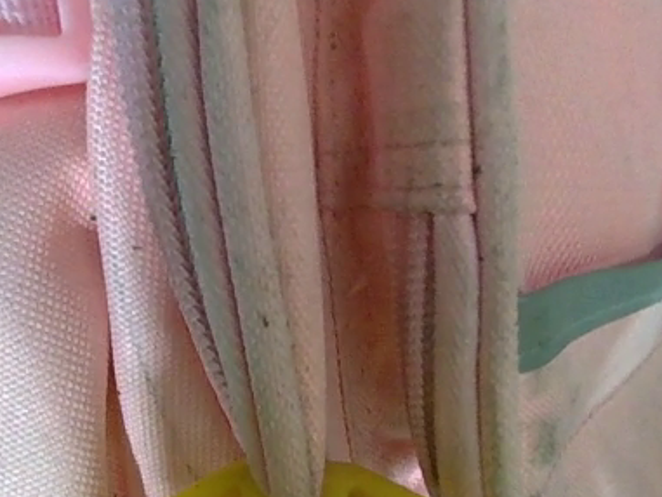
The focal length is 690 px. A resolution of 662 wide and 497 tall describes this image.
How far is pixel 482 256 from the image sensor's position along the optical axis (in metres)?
0.091

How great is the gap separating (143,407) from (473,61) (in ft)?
0.202

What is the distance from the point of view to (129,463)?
97mm

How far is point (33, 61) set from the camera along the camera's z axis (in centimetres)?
9.3

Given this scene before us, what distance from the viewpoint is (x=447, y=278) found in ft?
0.299

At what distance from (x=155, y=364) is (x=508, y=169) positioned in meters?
0.052

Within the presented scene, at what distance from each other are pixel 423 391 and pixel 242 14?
0.055 meters

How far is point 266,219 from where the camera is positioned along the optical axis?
0.074 metres

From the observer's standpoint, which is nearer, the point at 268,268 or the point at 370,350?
the point at 268,268

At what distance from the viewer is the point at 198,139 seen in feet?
0.240

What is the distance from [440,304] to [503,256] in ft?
0.034

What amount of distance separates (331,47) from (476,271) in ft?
0.118

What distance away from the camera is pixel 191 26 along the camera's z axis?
7.1 cm

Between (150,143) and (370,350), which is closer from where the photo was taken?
(150,143)

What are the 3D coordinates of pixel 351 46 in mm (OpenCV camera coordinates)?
(3, -28, 94)

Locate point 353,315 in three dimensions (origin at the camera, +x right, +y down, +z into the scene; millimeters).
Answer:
(3, 10, 99)

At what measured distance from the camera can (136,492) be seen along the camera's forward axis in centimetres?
9.7

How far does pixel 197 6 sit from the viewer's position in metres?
0.070

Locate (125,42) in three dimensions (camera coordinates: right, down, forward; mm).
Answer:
(-22, -22, 72)

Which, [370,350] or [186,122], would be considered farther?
[370,350]
